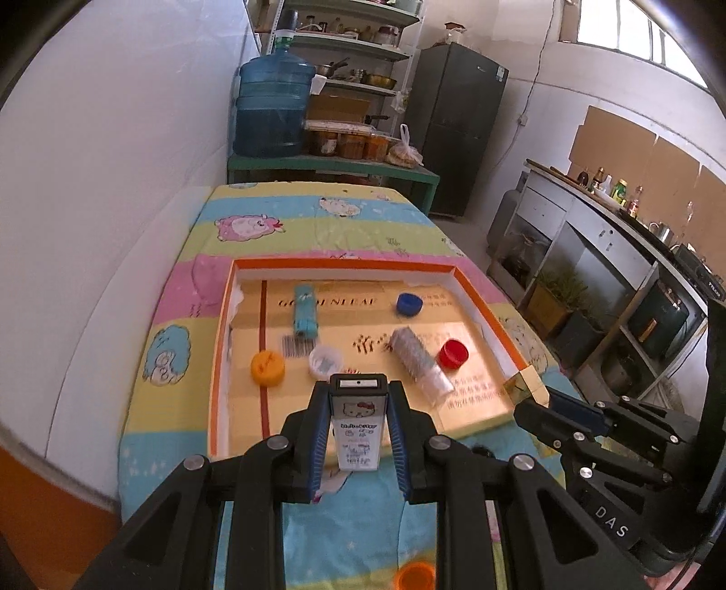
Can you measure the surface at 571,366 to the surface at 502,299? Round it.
105 cm

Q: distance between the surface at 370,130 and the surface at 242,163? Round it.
49 cm

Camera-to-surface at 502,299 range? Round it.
41 cm

